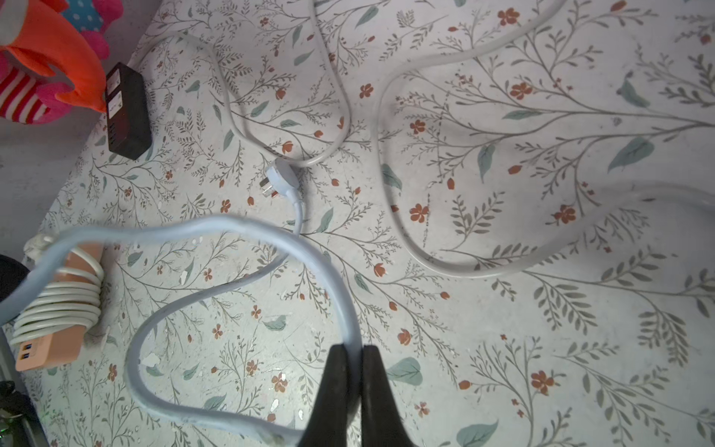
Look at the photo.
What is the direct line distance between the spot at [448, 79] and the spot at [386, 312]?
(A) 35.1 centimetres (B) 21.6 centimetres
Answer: B
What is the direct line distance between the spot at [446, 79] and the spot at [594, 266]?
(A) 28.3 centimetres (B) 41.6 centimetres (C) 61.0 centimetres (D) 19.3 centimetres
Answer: D
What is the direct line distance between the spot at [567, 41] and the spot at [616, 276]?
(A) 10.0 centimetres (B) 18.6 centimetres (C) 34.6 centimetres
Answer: B
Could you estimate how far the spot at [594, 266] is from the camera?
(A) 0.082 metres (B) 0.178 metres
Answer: B
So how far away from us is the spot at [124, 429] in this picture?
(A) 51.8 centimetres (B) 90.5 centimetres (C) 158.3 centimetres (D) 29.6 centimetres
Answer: D
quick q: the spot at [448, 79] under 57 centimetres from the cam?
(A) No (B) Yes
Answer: B
